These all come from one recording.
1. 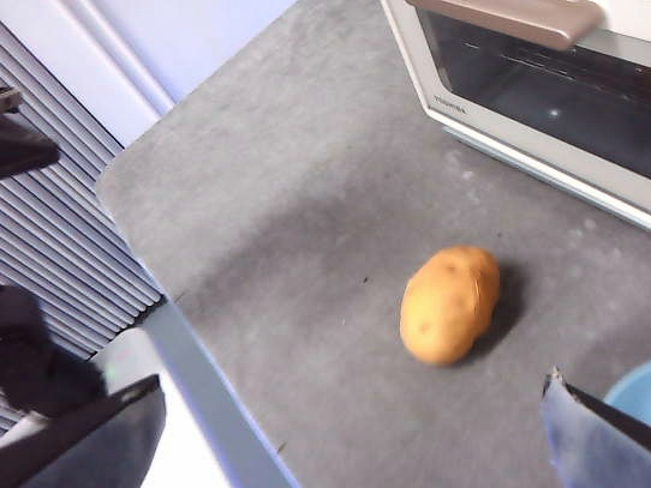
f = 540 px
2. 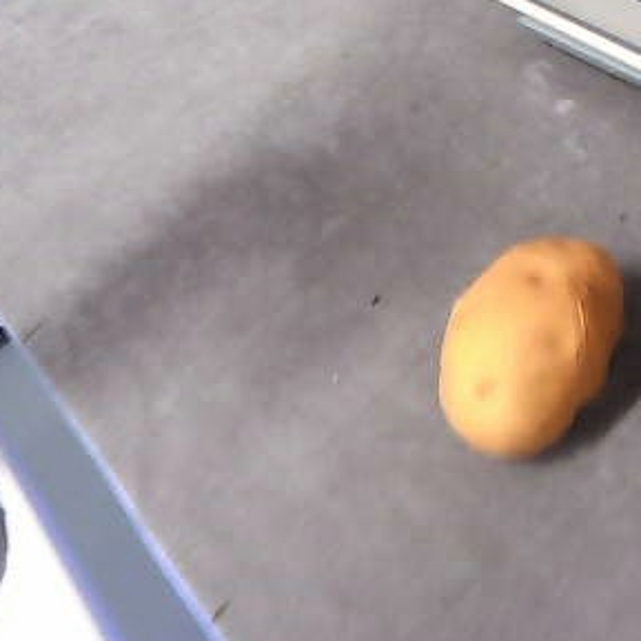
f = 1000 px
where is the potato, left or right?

right

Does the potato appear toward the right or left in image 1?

right

